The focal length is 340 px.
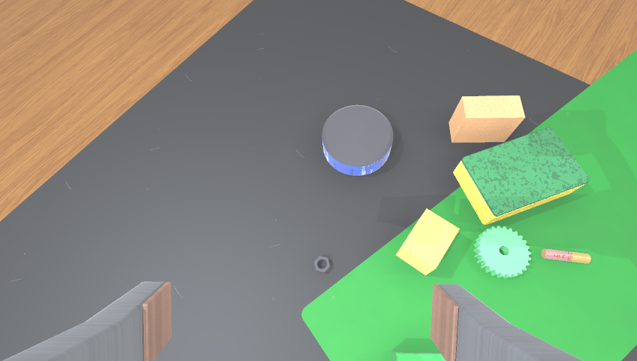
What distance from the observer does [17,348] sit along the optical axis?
364mm

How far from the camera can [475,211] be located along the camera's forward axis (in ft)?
1.29

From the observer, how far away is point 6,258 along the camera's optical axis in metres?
0.41

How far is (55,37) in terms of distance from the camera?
1.66 m

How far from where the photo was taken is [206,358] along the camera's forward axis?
1.145ft

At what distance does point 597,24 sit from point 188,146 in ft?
6.03

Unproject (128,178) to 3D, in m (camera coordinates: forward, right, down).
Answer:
(0.439, -0.244, -0.002)

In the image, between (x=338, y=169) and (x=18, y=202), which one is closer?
(x=338, y=169)

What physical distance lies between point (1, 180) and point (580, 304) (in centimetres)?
182.8

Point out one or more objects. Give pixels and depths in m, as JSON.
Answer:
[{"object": "block", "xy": [428, 242], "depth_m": 0.336}, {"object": "can", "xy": [357, 140], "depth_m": 0.401}, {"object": "nut", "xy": [319, 260], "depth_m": 0.375}, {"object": "box", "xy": [486, 118], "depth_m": 0.380}, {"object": "battery", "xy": [565, 255], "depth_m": 0.357}, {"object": "gear", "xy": [510, 249], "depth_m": 0.361}]

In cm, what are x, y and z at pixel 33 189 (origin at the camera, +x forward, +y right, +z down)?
(132.6, -111.0, 3.6)

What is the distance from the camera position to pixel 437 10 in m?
1.58

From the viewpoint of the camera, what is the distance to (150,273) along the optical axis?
0.39 meters

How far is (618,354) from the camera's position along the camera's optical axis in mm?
328

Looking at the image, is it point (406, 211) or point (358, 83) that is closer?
point (406, 211)

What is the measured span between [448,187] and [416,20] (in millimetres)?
274

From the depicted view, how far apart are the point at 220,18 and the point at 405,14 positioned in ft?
4.51

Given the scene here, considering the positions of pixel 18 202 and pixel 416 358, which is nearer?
pixel 416 358
